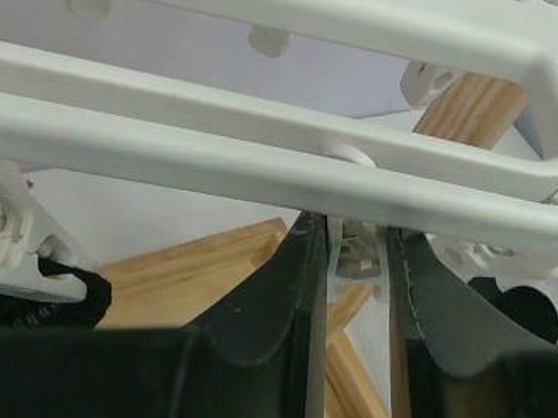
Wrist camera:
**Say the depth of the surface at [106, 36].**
About 57.7 cm

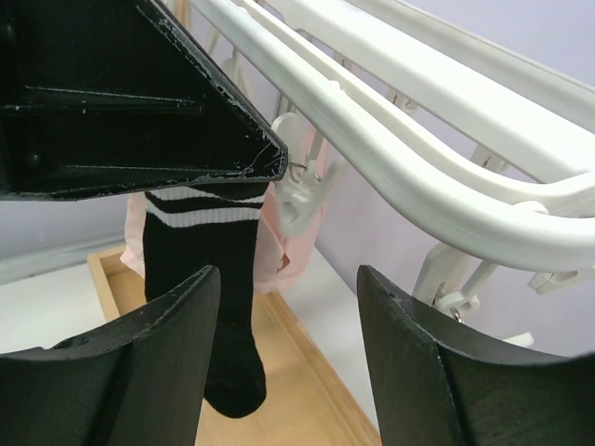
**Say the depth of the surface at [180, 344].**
About 9.7 cm

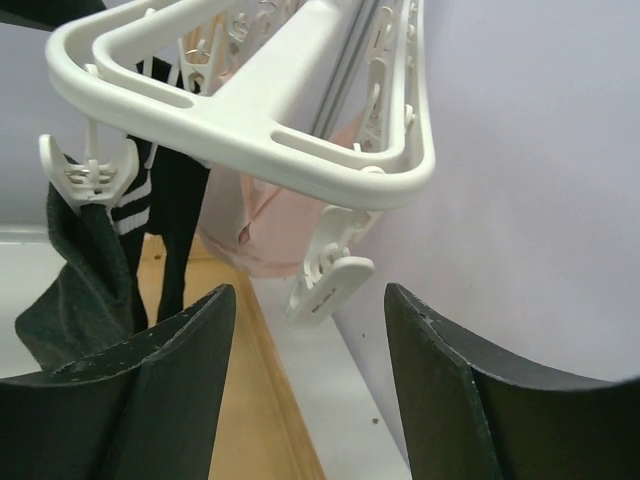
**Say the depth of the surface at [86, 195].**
About 14.7 cm

